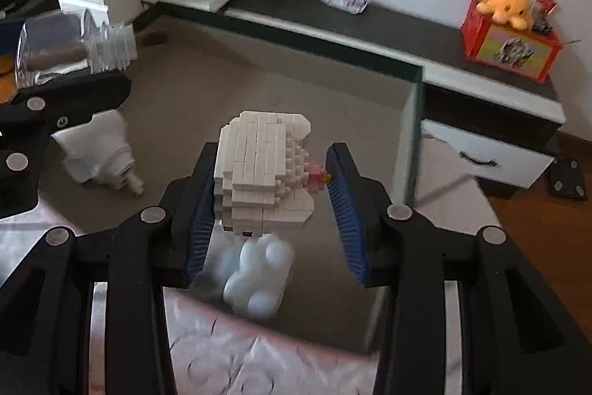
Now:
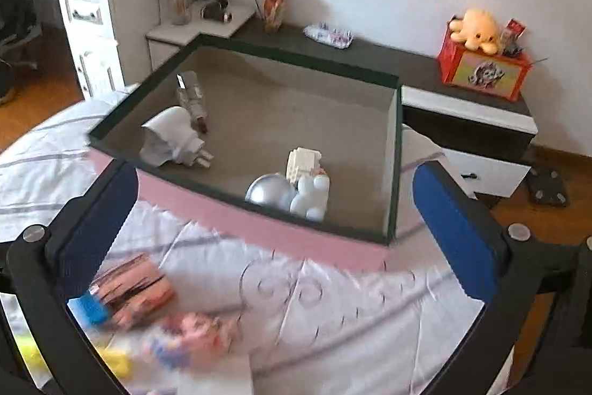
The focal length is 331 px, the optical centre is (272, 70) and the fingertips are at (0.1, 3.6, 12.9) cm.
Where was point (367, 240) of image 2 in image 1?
[339, 347]
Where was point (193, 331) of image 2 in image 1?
out of view
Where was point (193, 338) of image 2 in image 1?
out of view
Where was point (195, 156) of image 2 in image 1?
[120, 179]
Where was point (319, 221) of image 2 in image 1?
[268, 315]
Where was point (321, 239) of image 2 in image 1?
[270, 334]
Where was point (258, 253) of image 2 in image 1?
[194, 324]
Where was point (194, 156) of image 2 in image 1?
[119, 179]
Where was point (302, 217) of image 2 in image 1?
[242, 309]
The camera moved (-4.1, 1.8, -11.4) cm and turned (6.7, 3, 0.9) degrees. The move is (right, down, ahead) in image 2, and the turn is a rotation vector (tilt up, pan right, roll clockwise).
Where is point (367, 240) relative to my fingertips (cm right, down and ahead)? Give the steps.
Same point in image 1: (339, 347)
Lens distortion: too large to triangulate
Depth by eye ≈ 21.0 cm
Right of the camera ≈ 6.9 cm
Down from the camera ≈ 12.4 cm
Offset = (right, down, depth) − fingertips = (6.9, 12.4, 21.0) − (0.1, 3.6, 12.9) = (6.8, 8.8, 8.1) cm
Between the fingers? no
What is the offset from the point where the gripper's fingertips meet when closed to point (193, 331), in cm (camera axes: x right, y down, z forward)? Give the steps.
Same point in image 1: out of view, so can't triangulate
Depth by eye ≈ 15.5 cm
Right of the camera ≈ -5.0 cm
Down from the camera ≈ 16.5 cm
Offset = (right, down, depth) − fingertips = (-5.0, 16.5, 15.5) − (0.1, 3.6, 12.9) = (-5.1, 12.9, 2.6) cm
Between the fingers? no
